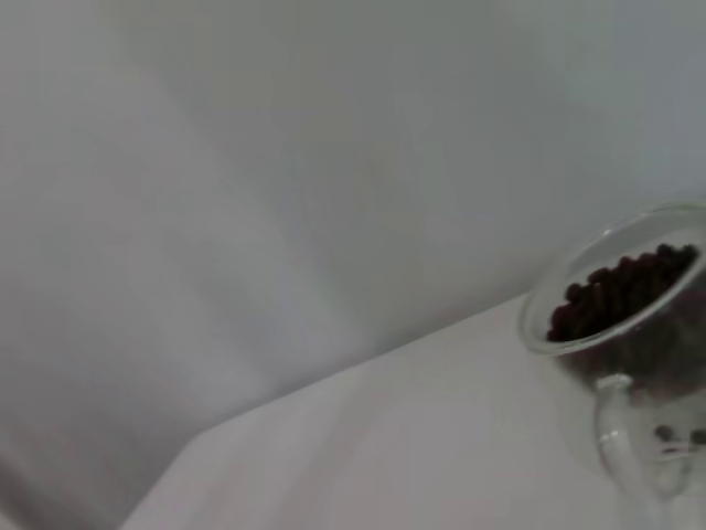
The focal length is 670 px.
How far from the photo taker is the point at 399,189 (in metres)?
0.499

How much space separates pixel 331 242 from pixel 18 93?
0.287 metres

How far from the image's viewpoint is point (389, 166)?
0.489 metres

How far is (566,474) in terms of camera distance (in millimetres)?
324

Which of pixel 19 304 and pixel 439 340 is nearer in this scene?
pixel 439 340

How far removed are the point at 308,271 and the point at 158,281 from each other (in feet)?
0.545

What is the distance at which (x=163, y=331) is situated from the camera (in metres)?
0.694

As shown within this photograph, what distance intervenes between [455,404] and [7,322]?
22.28 inches

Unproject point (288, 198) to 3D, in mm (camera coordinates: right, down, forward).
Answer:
(-58, -55, 538)

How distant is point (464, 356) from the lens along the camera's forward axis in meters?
0.489

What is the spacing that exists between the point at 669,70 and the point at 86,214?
0.494 meters

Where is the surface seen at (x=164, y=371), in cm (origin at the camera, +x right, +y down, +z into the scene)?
(-21.4, 11.5, 73.6)

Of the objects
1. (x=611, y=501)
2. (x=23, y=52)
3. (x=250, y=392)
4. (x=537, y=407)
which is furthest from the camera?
(x=250, y=392)

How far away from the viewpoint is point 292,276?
589 millimetres

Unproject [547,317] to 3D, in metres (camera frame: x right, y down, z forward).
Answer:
(0.082, 0.022, 0.295)

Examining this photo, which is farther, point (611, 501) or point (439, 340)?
point (439, 340)

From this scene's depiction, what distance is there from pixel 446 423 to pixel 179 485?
40.4cm

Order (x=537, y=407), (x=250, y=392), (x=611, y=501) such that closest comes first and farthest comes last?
(x=611, y=501), (x=537, y=407), (x=250, y=392)

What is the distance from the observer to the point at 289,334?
63.7 cm

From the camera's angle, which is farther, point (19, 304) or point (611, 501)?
point (19, 304)

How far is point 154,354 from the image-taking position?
723 mm

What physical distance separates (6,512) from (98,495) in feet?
0.551

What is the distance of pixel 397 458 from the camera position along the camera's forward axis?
44.5cm
